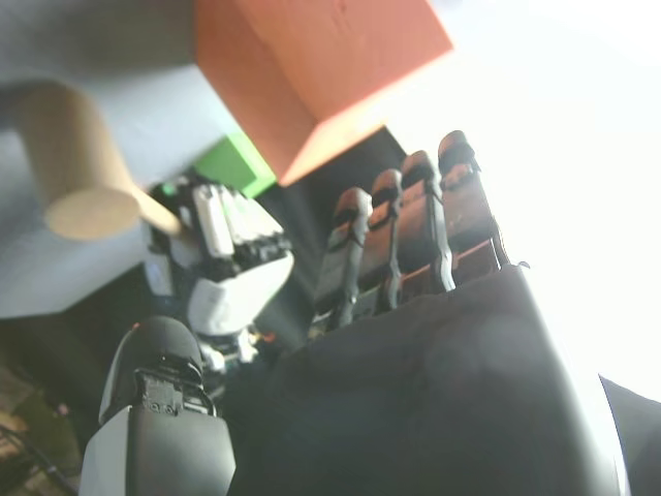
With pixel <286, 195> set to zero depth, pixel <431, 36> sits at -30.6 in.
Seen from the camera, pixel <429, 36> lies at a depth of 7.3 in.
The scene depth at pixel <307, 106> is 6.3 in.
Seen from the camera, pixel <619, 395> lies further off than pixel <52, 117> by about 23.0 in.
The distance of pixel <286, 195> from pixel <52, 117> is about 31.6 in.
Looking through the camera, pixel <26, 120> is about 6.7 in away.
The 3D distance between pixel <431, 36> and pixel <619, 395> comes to 35.4 in.
